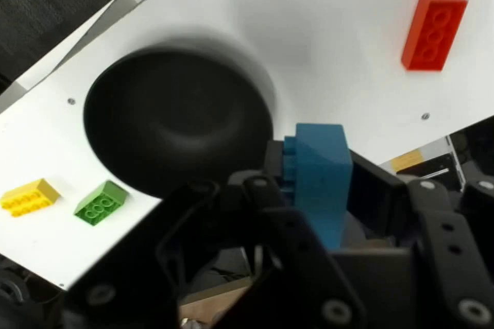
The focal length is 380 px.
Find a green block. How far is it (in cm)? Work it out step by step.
Location: (105, 199)
Edges: (92, 192), (110, 214)
Size in pixels = √((110 - 92)² + (214 - 192)²) = 28 px
Real size ≈ 3.7 cm
Depth = focal length · real size / size in pixels = 380 · 3.7 / 28 = 50.2 cm
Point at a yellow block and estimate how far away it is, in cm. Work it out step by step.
Location: (34, 195)
Edges: (3, 208), (53, 188)
Size in pixels = √((53 - 3)² + (208 - 188)²) = 54 px
Real size ≈ 6.6 cm
Depth = focal length · real size / size in pixels = 380 · 6.6 / 54 = 46.4 cm
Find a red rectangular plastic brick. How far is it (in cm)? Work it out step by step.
Location: (441, 6)
Edges: (411, 25), (453, 38)
Size in pixels = √((453 - 411)² + (38 - 25)²) = 44 px
Real size ≈ 3.7 cm
Depth = focal length · real size / size in pixels = 380 · 3.7 / 44 = 32.0 cm
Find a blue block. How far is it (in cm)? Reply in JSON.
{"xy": [318, 166], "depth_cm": 13.8}
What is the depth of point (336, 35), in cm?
34.8
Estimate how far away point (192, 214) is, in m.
0.107
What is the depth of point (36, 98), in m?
0.399
